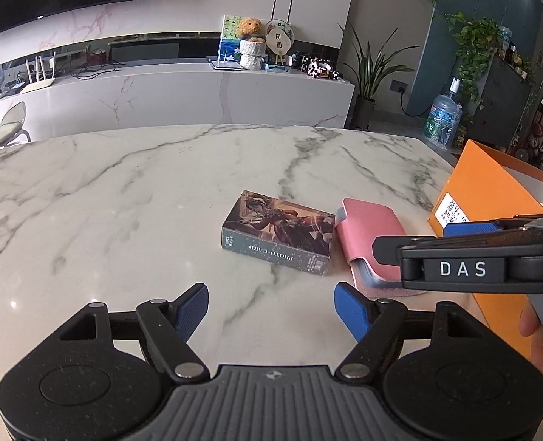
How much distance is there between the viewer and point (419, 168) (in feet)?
1.411

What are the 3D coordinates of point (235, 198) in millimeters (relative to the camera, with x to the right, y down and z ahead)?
(-37, -22, 284)

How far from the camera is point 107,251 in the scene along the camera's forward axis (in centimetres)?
20.4

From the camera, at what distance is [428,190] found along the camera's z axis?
37.4 cm

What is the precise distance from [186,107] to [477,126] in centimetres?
237.4

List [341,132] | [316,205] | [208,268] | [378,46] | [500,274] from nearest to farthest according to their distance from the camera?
[500,274]
[208,268]
[316,205]
[341,132]
[378,46]

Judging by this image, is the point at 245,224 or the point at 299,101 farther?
the point at 299,101

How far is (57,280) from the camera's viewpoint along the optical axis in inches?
6.73

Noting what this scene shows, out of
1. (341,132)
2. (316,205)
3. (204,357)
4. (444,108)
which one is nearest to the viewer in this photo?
(204,357)

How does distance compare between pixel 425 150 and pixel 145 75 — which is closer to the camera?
pixel 425 150

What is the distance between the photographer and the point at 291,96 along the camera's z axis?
4.668 feet

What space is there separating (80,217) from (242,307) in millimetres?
180

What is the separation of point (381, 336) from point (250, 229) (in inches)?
6.03

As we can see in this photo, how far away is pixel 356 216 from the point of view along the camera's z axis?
249 millimetres

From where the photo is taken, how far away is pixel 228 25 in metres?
1.252

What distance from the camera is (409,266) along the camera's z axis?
0.123 m

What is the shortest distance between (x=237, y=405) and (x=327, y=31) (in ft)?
6.141

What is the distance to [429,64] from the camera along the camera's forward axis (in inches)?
69.61

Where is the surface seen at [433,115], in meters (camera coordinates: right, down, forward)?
(1.276, -0.828, 1.847)

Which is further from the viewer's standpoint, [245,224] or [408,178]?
[408,178]

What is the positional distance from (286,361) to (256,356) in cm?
1.9

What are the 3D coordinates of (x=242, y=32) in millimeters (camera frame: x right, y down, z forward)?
(-155, -992, 1244)

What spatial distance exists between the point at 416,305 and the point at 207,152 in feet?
0.975
